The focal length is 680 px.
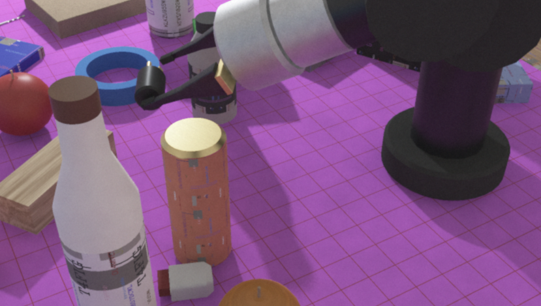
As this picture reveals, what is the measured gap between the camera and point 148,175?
0.715 meters

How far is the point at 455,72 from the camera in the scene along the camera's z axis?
62.3cm

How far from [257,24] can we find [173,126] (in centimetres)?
11.1

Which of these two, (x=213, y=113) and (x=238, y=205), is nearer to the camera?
(x=238, y=205)

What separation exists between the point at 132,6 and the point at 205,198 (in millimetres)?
524

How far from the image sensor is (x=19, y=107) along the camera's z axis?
726 mm

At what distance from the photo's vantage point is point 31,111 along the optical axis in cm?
73.3

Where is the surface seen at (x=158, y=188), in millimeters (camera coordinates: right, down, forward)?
(-114, 37, 698)

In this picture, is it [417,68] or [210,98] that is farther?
[417,68]

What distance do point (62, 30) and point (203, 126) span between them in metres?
0.473

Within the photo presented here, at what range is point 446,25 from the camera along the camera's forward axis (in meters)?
0.519

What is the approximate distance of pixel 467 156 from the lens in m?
0.683

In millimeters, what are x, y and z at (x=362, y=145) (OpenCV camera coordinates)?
(102, -9, 757)

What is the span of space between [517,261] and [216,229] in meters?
0.276

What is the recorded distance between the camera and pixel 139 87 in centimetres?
64.5

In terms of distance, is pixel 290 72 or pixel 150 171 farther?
pixel 150 171

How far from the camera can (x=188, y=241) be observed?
1.923 ft
